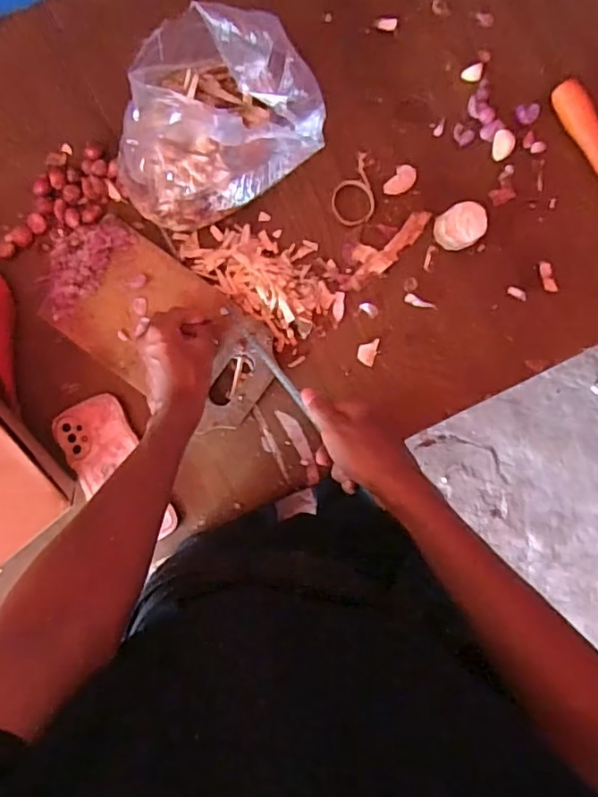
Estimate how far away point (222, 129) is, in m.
0.453
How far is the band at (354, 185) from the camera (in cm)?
61.9
